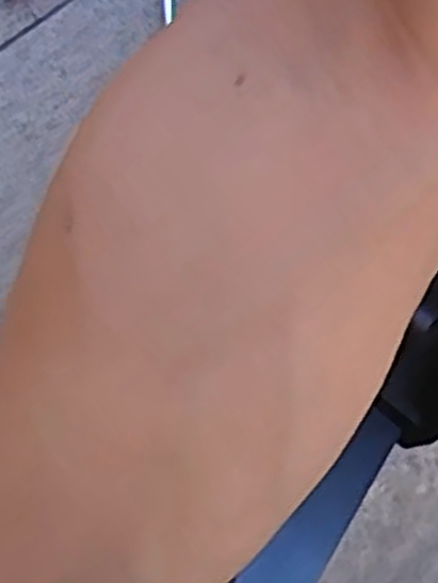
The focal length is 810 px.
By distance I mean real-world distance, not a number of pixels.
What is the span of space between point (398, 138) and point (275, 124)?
1.03 inches

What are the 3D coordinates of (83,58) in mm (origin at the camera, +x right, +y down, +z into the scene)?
(-87, -150, 507)

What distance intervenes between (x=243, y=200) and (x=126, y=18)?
372mm

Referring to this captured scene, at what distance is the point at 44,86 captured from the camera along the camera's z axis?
1.653ft

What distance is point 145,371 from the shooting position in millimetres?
180

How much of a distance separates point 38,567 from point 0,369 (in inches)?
1.80

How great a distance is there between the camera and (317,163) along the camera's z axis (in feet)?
0.568

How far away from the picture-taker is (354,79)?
0.548ft

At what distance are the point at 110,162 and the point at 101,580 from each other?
3.70 inches

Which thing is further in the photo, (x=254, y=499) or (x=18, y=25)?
(x=18, y=25)

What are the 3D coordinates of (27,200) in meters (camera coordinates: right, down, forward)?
(-0.120, -0.057, 0.504)

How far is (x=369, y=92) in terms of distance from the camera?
6.60 inches

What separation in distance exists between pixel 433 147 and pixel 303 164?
0.093ft

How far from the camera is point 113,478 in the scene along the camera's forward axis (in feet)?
0.601

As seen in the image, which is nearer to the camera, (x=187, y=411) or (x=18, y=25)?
(x=187, y=411)

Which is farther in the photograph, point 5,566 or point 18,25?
point 18,25

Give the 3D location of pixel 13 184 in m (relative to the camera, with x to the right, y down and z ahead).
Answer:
(-0.129, -0.067, 0.502)

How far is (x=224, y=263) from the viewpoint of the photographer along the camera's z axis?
7.01 inches

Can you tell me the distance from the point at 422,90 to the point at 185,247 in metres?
0.060

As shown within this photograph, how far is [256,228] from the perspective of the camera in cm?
17.7

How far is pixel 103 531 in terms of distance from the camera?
0.187 m
